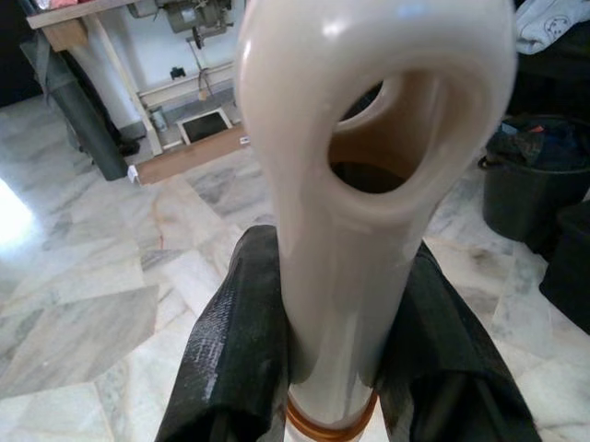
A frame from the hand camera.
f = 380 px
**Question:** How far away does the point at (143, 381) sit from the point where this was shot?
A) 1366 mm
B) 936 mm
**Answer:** B)

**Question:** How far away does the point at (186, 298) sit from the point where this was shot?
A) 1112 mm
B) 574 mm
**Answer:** A)

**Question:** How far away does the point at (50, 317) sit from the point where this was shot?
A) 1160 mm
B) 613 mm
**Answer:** A)

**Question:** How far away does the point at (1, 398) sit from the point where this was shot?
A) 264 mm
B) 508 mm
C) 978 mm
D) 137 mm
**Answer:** C)

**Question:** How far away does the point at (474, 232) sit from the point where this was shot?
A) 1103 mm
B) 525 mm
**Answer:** A)

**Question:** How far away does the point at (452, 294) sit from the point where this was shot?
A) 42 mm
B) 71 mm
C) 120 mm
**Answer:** B)

